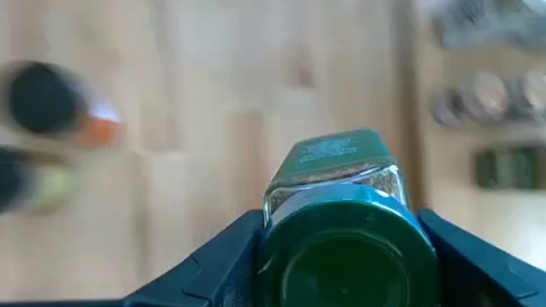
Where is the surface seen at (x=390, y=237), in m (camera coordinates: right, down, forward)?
(0.026, 0.018, 0.078)

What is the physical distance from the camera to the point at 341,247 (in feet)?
0.260

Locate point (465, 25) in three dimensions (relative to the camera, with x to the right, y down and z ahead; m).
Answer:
(0.170, -0.114, 0.312)

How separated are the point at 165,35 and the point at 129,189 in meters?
0.145

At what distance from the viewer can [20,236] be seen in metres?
0.318

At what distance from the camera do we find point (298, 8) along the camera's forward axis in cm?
37.6

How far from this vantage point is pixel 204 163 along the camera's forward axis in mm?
348

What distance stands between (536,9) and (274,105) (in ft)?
0.749

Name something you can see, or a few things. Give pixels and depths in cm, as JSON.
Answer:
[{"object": "green-lidded jar", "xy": [349, 274], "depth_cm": 8.0}]

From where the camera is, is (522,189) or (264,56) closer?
(522,189)

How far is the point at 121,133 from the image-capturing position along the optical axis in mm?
338

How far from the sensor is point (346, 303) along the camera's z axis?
8.1 centimetres

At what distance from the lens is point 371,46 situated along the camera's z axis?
38.6 cm

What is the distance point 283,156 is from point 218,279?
29.8 centimetres

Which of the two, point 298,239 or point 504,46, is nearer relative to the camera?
point 298,239

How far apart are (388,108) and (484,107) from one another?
10.9 centimetres

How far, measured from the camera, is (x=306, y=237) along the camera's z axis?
0.262 feet

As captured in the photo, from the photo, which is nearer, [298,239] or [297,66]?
[298,239]
